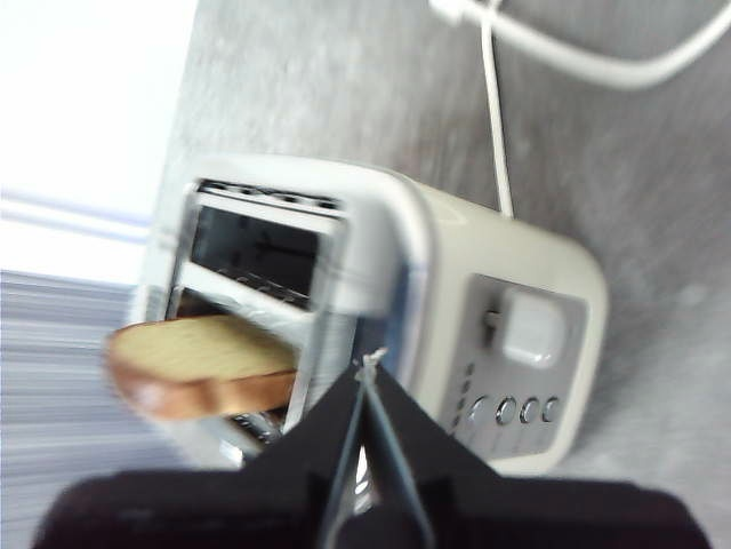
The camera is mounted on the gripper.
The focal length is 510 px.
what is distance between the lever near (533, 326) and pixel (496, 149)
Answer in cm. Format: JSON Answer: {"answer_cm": 22.2}
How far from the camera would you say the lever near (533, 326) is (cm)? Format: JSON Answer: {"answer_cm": 19.9}
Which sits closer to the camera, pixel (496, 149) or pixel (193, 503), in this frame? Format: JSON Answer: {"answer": "pixel (193, 503)"}
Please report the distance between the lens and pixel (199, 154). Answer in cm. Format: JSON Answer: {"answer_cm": 84.8}
